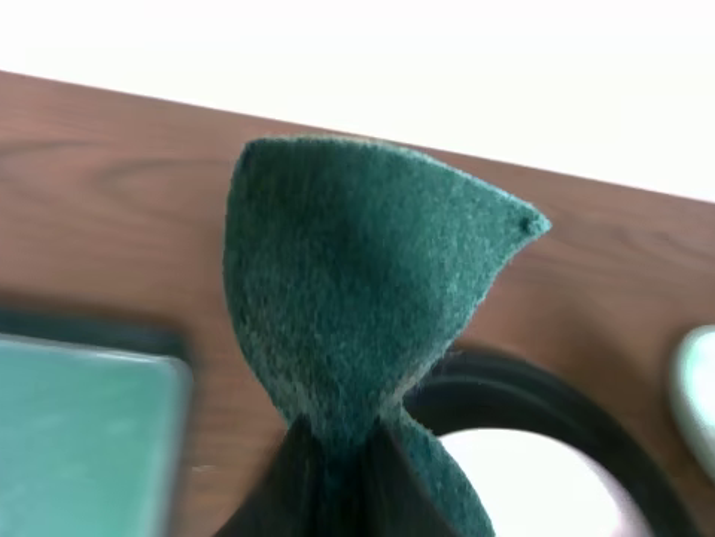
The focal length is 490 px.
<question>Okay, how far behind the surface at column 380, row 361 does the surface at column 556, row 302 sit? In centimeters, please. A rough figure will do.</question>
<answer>The gap is 40 cm.</answer>
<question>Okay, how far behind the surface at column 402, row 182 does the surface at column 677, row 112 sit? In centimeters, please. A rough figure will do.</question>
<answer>The gap is 44 cm.</answer>
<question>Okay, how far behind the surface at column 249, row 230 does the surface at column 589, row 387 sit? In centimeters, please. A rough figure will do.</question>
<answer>The gap is 35 cm.</answer>
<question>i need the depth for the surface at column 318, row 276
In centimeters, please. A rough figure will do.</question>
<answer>Estimated at 9 cm.</answer>
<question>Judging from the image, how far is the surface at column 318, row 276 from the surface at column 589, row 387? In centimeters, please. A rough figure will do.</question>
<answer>That's roughly 43 cm.</answer>
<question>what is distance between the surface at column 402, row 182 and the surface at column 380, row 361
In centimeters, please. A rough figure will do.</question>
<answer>My estimate is 3 cm.</answer>
